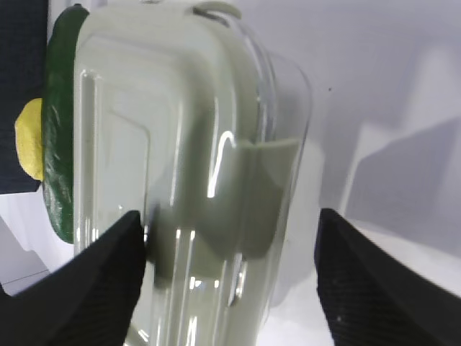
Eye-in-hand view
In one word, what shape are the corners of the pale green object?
Rounded
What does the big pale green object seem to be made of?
Smooth, shiny plastic
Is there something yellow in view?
Yes, at the left edge
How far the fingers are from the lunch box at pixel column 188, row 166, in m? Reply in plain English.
The distance from the fingertips to the lunch box at pixel column 188, row 166 is 0.038 m.
